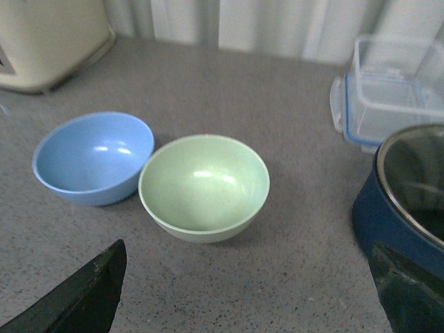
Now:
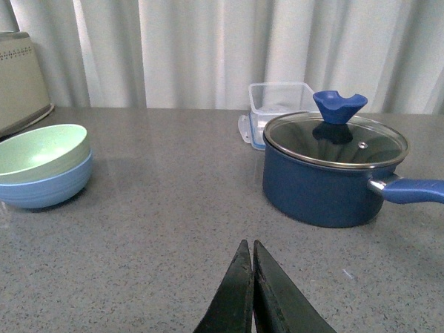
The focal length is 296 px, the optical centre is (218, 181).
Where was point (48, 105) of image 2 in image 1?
[109, 34]
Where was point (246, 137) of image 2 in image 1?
[338, 121]
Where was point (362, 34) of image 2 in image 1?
out of view
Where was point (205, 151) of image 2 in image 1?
[284, 135]
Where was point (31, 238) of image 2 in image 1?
[87, 245]
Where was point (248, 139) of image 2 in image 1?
[341, 124]
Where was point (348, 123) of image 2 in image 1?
out of view
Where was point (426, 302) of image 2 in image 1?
out of view
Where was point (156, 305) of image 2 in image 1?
out of view
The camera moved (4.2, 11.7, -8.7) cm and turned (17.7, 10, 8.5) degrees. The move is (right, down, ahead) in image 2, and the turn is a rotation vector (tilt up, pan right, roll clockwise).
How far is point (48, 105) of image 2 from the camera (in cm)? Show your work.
Same point in image 1: (109, 34)
Lens distortion: small
Corrected for the turn = (109, 34) rotated by (-17.7, -10, -8.5) degrees = (45, 149)
Parallax in y = 149 − 105 = 44 px
Pixels from centre = 149 − 181 = -32 px
Depth = (focal length × move down − pixels from centre × move ahead) / parallax = (296 × 11.7 − (-32) × (-8.7)) / 44 = (3463.2 − 278.4) / 44 = 3184.8 / 44 = 72.4 cm
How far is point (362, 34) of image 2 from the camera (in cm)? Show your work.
Same point in image 1: out of view, so can't triangulate
Depth by eye ≈ 64.4 cm
